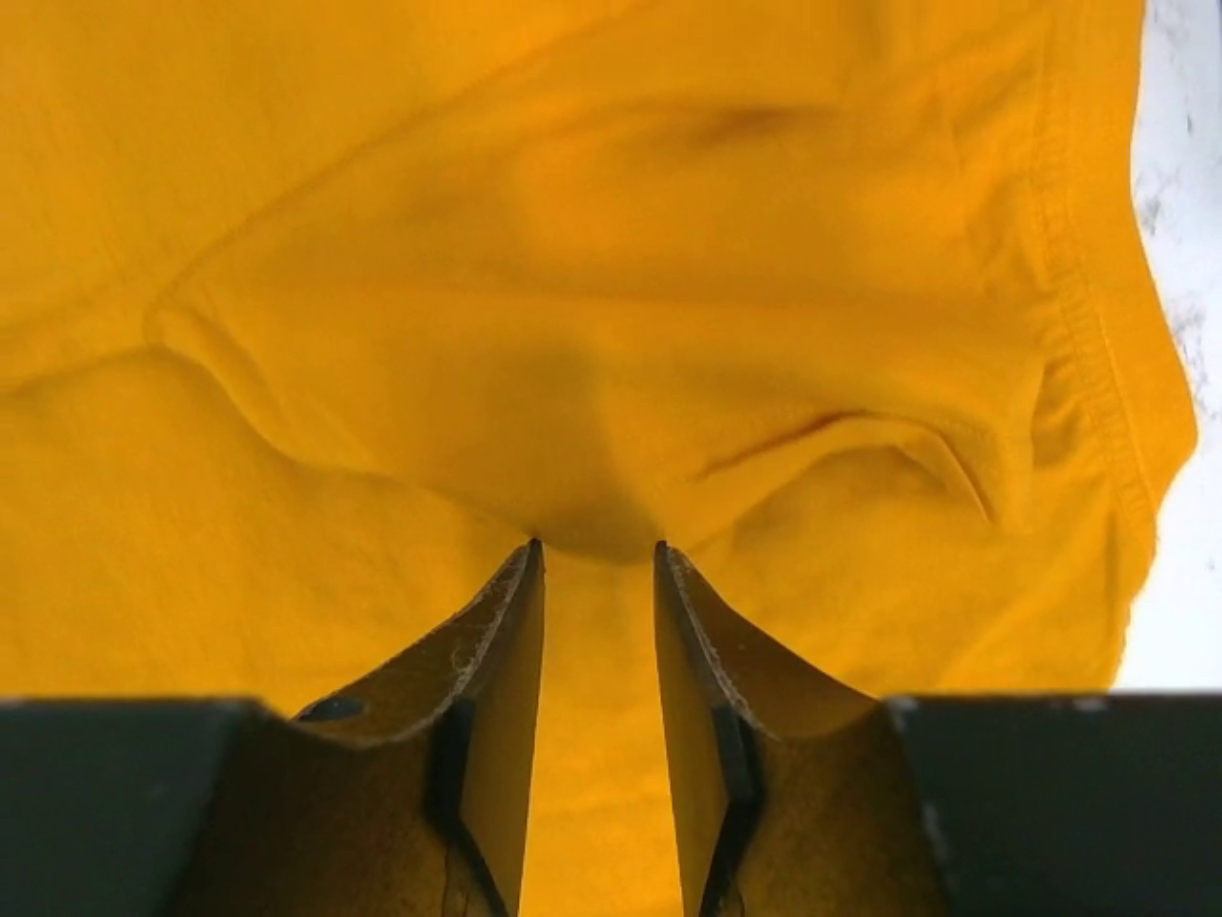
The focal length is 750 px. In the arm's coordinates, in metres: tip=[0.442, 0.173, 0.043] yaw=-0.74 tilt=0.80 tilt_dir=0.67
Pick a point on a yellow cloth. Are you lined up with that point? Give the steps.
Yellow cloth: at (388, 291)
Where the gripper would land if it went straight down: (584, 544)
Error right in the picture ≈ -0.041 m
Error up in the picture ≈ 0.055 m
Picture right, in the arm's axes = (cos(yaw), sin(yaw)) = (cos(-0.74), sin(-0.74)) = (0.738, -0.674)
Picture up, in the arm's axes = (-sin(yaw), cos(yaw)) = (0.674, 0.738)
Move = error right * picture right + error up * picture up = -0.041 * (0.738, -0.674) + 0.055 * (0.674, 0.738) = (0.007, 0.068) m
Goal = tip + move = (0.442, 0.173) + (0.007, 0.068) = (0.449, 0.241) m
Length of the move = sqrt(0.007^2 + 0.068^2) = 0.068 m
Lined up (within 0.02 m)? 0.068 >= 0.02, so no
